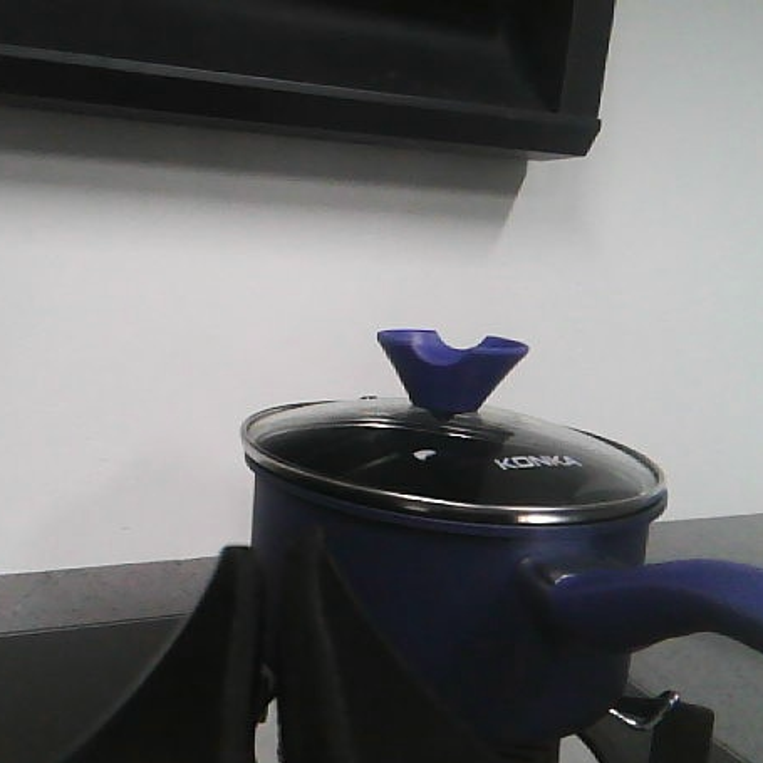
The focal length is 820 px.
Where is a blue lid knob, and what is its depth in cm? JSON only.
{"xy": [446, 381], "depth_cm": 32.3}
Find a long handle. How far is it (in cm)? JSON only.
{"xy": [617, 611], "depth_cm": 23.5}
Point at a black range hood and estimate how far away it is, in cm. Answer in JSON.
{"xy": [431, 74], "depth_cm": 55.5}
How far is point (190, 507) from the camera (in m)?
0.590
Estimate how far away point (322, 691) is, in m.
0.078
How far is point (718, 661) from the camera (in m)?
0.498
